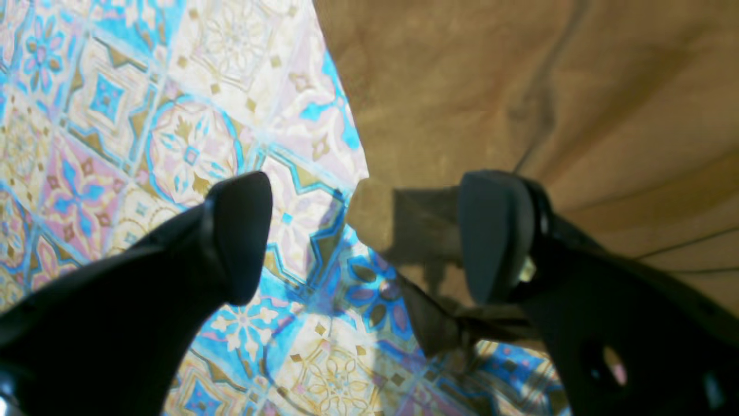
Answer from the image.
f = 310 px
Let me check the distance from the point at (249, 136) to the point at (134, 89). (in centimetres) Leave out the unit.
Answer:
10.9
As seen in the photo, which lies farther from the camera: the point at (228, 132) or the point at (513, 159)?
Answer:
point at (228, 132)
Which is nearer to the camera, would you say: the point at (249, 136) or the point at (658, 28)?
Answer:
point at (658, 28)
